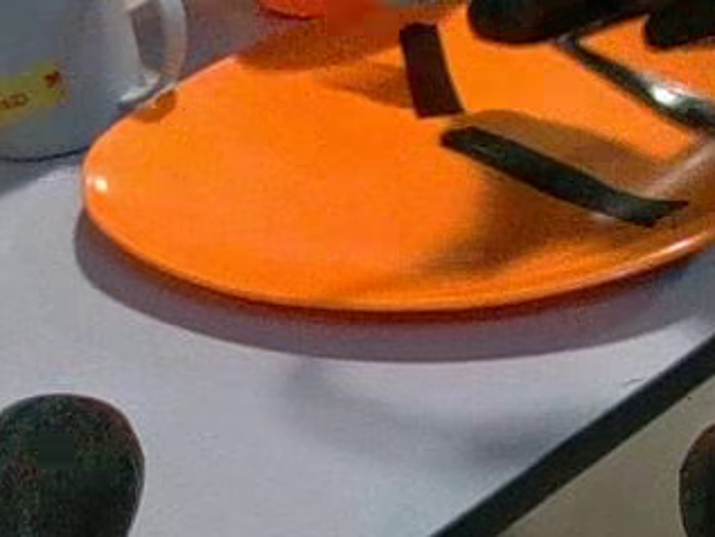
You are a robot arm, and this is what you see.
Operator: closer one? point 648,141 / point 366,34
1: point 366,34 2: point 648,141
Robot: 2
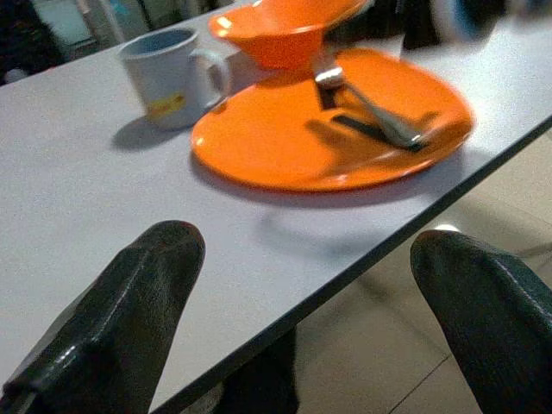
Operator: closer one? point 321,80 / point 270,210
1: point 321,80 2: point 270,210
Robot: 2
